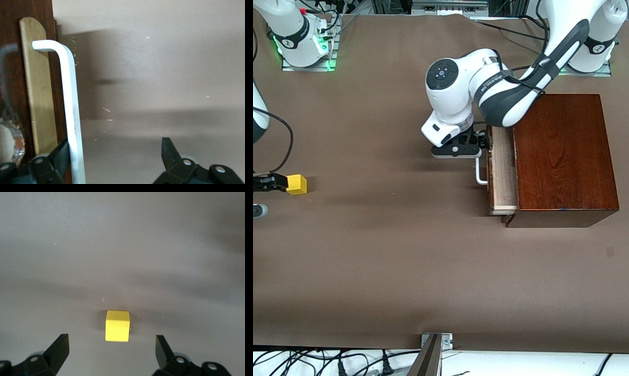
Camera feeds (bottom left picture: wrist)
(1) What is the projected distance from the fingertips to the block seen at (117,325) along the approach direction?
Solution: Approx. 14.1 centimetres.
